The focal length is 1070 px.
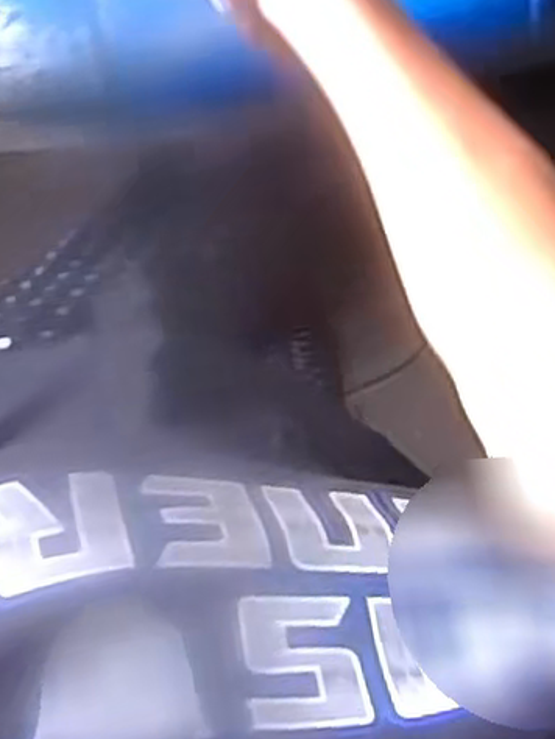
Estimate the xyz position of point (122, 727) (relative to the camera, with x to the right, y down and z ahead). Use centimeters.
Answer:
(-3.0, 6.9, 21.6)

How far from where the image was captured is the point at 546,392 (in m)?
0.375

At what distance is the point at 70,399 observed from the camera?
1.404 ft

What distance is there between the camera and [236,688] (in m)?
0.227

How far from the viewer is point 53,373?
1.482 ft

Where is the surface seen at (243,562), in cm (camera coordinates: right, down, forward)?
(-0.8, 4.3, 24.7)

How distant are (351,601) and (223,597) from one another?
0.030 metres

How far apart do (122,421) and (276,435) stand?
0.061 m

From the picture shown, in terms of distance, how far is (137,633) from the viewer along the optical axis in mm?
230

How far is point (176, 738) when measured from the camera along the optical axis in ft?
0.710

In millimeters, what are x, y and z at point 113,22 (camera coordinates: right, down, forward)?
(-102, -215, 640)

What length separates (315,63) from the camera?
406 millimetres

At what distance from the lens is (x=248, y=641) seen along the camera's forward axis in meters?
0.235

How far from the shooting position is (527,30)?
65.0 centimetres
